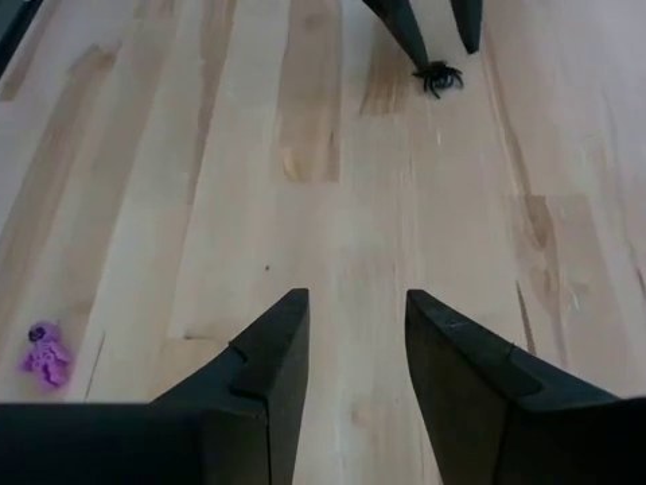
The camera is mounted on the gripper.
which farther the point at column 26, row 346 or the point at column 427, row 412: point at column 26, row 346
dist the point at column 360, row 112 to the point at column 427, row 412 (mm): 219
the point at column 164, row 255 camera depth (mm): 245
d(the point at column 327, row 96, the point at column 547, row 346) (mm): 195
depth of the point at column 360, row 112 (mm): 277
